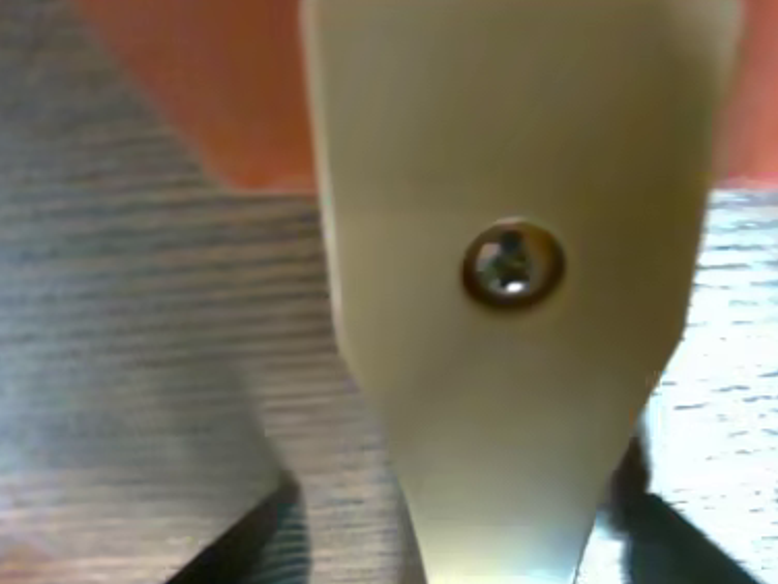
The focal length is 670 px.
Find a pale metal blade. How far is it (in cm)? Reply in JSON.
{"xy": [516, 404], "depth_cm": 6.7}
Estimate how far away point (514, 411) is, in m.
0.067
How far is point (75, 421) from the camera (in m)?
0.088
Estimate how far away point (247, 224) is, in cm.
7.6
